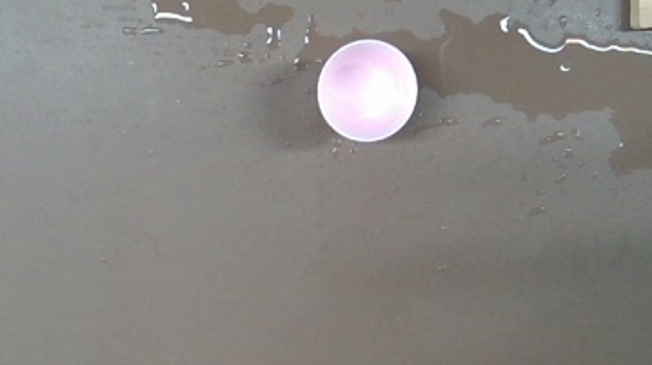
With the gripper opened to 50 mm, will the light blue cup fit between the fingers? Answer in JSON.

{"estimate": null}

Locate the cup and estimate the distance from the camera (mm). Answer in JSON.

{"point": [364, 88], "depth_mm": 562}

